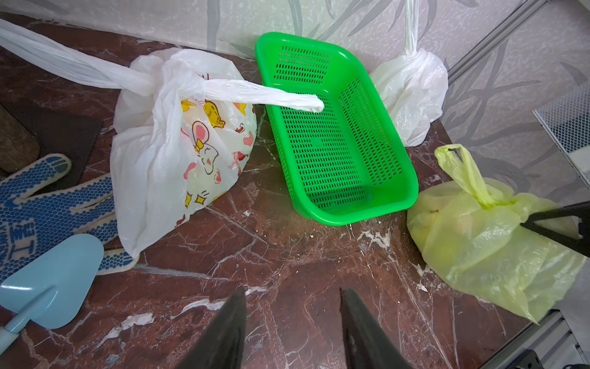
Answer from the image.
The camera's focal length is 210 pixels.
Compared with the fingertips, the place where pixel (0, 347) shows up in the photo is lower.
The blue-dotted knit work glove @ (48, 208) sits 0.335 m from the gripper's fingertips.
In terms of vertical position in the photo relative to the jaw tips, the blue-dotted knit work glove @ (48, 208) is further up.
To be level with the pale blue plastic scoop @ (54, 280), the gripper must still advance 0.096 m.
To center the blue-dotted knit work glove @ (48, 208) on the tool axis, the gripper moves 0.297 m to the left and 0.050 m down.
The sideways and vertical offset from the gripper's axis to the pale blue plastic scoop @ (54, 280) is 0.264 m to the left and 0.104 m down.
